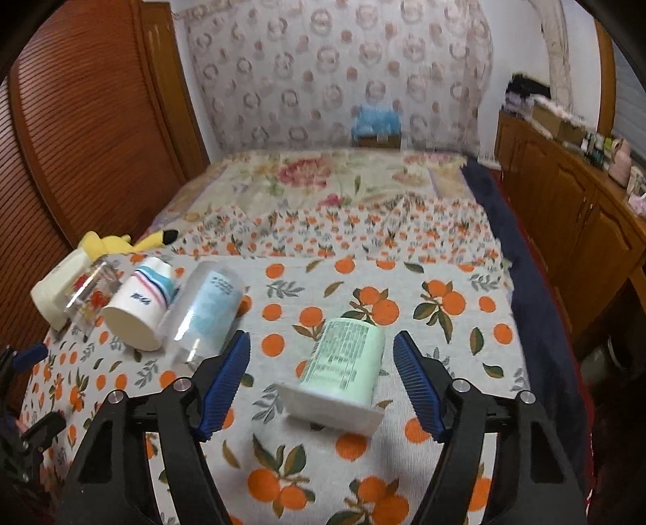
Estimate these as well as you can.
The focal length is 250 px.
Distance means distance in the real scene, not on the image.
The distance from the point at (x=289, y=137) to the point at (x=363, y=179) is 123.9 centimeters.
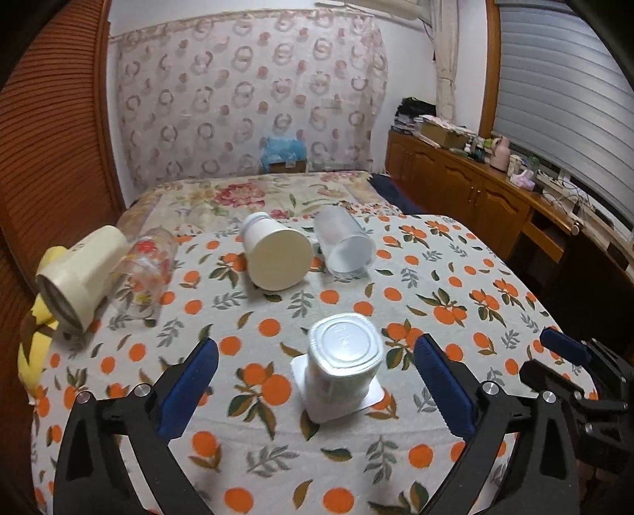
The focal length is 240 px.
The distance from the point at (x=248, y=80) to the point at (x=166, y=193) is 120.2 centimeters.
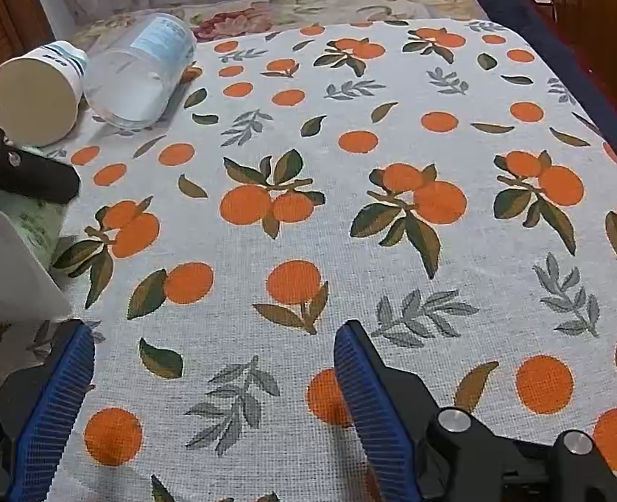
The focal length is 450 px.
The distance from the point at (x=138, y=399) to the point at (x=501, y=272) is 14.2 centimeters.
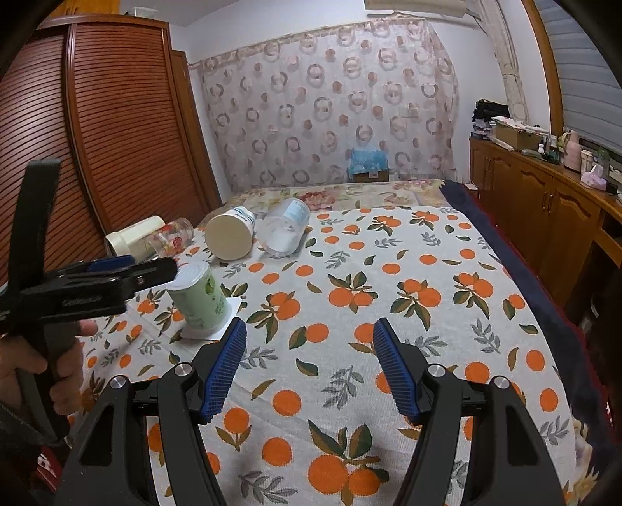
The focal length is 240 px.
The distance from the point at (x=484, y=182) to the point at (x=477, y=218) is 111.7 centimeters.
